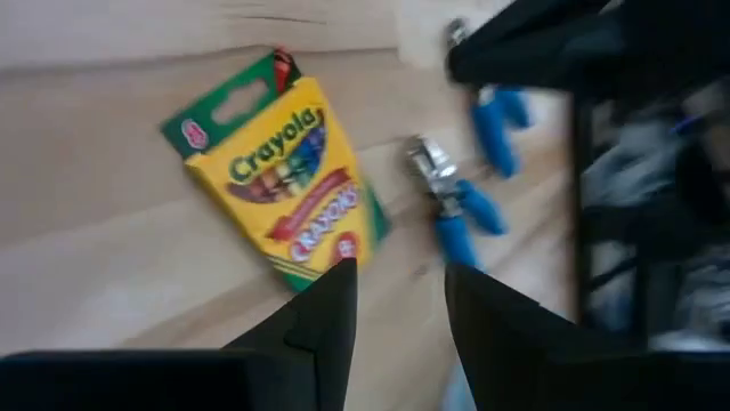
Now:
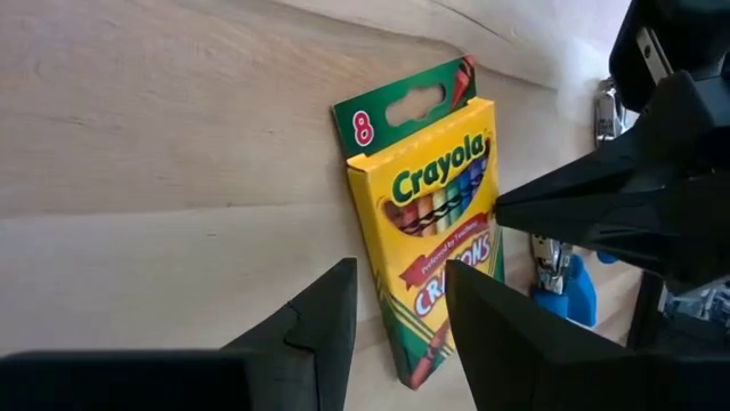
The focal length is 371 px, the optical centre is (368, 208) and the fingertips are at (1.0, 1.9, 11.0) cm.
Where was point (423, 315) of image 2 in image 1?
[304, 261]
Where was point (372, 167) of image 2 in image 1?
[206, 162]
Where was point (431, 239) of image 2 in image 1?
[288, 201]
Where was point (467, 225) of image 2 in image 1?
[323, 182]
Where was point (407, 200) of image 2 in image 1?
[249, 178]
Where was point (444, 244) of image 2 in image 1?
[304, 202]
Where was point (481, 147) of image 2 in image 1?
[313, 117]
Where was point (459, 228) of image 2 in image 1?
[315, 187]
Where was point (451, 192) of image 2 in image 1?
[294, 161]
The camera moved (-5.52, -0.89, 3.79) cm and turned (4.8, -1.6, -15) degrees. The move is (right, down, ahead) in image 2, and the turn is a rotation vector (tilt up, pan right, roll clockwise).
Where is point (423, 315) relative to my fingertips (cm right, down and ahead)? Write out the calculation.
In image 1: (304, 261)
Lens distortion: small
Corrected for the turn = (304, 261) rotated by (-4.8, 1.6, 15) degrees = (298, 275)
Parallax in x = 298 - 423 = -125 px
Pixels from centre = 298 - 368 = -70 px
Depth = (focal length × move right - pixels from centre × move ahead) / parallax = (371 × (-5.52) - (-70) × 3.79) / (-125) = (-2047.92 - (-265.3)) / (-125) = -1782.62 / (-125) = 14.3 cm
Right of the camera = (x - centre x) × depth / focal length = (423 - 368) × 14.3 / 371 = 2.1 cm
Down from the camera = (y - centre y) × depth / focal length = (315 - 208) × 14.3 / 371 = 4.1 cm
From the fingertips = (right, down, depth) - fingertips = (2.1, 4.1, 14.3) - (1.0, 1.9, 11.0) = (1.1, 2.2, 3.3) cm
Between the fingers? no
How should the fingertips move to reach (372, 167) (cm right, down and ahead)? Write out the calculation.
In image 1: (206, 162)
Lens distortion: small
Corrected for the turn = (206, 162) rotated by (-4.8, 1.6, 15) degrees = (233, 155)
Parallax in x = 233 - 372 = -139 px
Pixels from centre = 233 - 368 = -135 px
Depth = (focal length × move right - pixels from centre × move ahead) / parallax = (371 × (-5.52) - (-135) × 3.79) / (-139) = (-2047.92 - (-511.65)) / (-139) = -1536.27 / (-139) = 11.1 cm
Right of the camera = (x - centre x) × depth / focal length = (372 - 368) × 11.1 / 371 = 0.1 cm
Down from the camera = (y - centre y) × depth / focal length = (167 - 208) × 11.1 / 371 = -1.2 cm
From the fingertips = (right, down, depth) - fingertips = (0.1, -1.2, 11.1) - (1.0, 1.9, 11.0) = (-0.9, -3.1, 0.1) cm
Between the fingers? no
